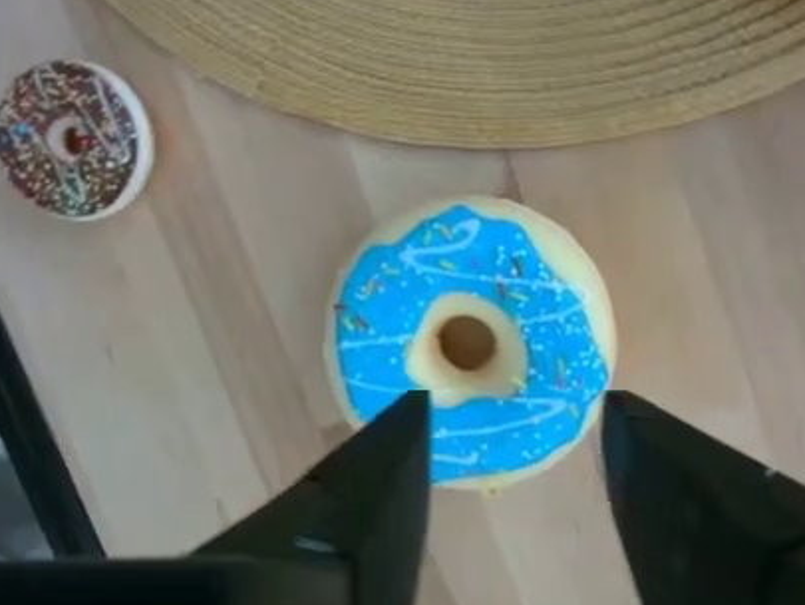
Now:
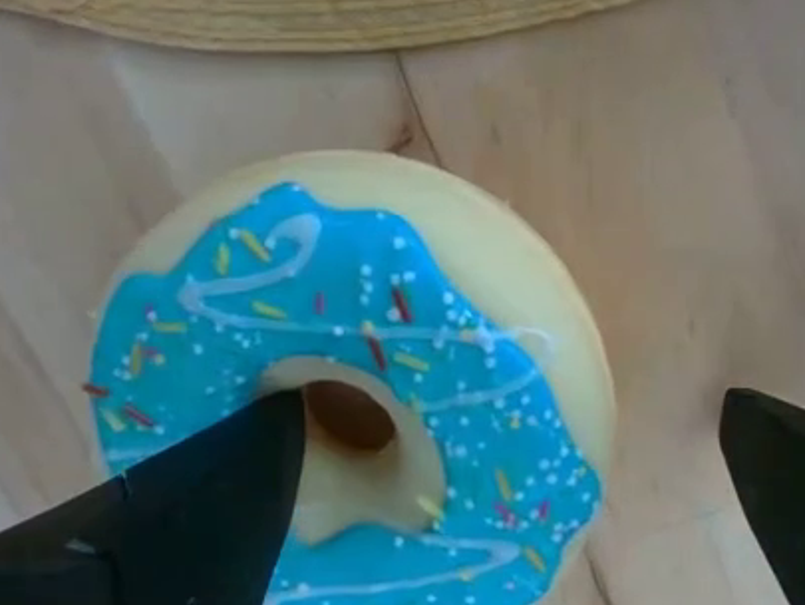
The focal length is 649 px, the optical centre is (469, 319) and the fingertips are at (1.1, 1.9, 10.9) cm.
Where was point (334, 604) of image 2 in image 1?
[460, 441]
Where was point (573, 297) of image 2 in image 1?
[597, 281]
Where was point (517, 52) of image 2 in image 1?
[570, 156]
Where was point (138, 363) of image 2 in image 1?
[369, 291]
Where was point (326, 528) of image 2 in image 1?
[456, 401]
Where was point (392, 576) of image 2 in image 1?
[494, 422]
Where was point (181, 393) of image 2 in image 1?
[388, 309]
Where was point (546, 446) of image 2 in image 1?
[583, 344]
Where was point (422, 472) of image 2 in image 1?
[515, 365]
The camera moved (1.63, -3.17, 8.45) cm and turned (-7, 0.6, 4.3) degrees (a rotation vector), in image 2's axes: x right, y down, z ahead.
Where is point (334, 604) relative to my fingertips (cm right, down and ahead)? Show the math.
Match in image 1: (460, 441)
Lens distortion: small
Without the rotation = (460, 441) rotated by (7, -0.6, -4.3) degrees = (459, 361)
Shift in y = 361 − 604 = -243 px
Pixels from centre = 361 − 319 = 42 px
Depth = (focal length × move down − pixels from centre × move ahead) / shift = (649 × (-3.17) − 42 × 8.45) / (-243) = (-2057.33 − 354.9) / (-243) = -2412.23 / (-243) = 9.9 cm
Right of the camera = (x − centre x) × depth / focal length = (334 − 469) × 9.9 / 649 = -2.1 cm
Down from the camera = (y − centre y) × depth / focal length = (604 − 319) × 9.9 / 649 = 4.3 cm
Offset = (right, down, depth) − fingertips = (-2.1, 4.3, 9.9) − (1.1, 1.9, 10.9) = (-3.2, 2.4, -1.0) cm
Between the fingers? no
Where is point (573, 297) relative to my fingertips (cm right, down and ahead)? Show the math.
Match in image 1: (597, 281)
Lens distortion: small
Without the rotation = (597, 281) rotated by (7, -0.6, -4.3) degrees = (586, 191)
Shift in y = 191 − 297 = -106 px
Pixels from centre = 191 − 319 = -128 px
Depth = (focal length × move down − pixels from centre × move ahead) / shift = (649 × (-3.17) − (-128) × 8.45) / (-106) = (-2057.33 − (-1081.6)) / (-106) = -975.73 / (-106) = 9.2 cm
Right of the camera = (x − centre x) × depth / focal length = (573 − 469) × 9.2 / 649 = 1.5 cm
Down from the camera = (y − centre y) × depth / focal length = (297 − 319) × 9.2 / 649 = -0.3 cm
Offset = (right, down, depth) − fingertips = (1.5, -0.3, 9.2) − (1.1, 1.9, 10.9) = (0.4, -2.2, -1.7) cm
Between the fingers? no
